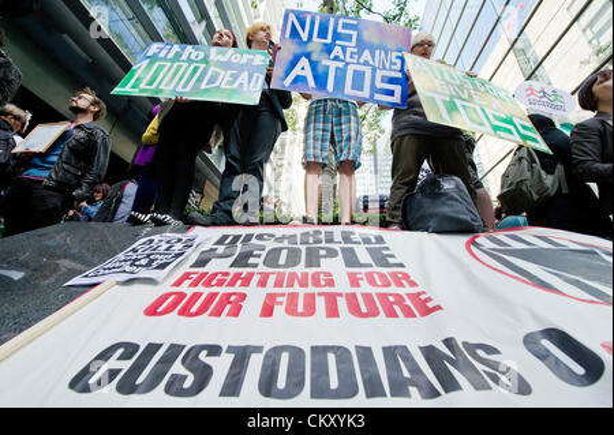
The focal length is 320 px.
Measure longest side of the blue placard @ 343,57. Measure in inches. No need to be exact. 30 in.
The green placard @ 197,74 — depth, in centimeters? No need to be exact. 191 cm.
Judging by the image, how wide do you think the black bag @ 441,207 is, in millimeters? 337 mm.
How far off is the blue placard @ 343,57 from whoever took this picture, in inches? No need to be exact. 78 in.
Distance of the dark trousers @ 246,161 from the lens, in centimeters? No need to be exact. 194 cm.
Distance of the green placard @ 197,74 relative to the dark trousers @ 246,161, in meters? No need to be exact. 0.58 m.
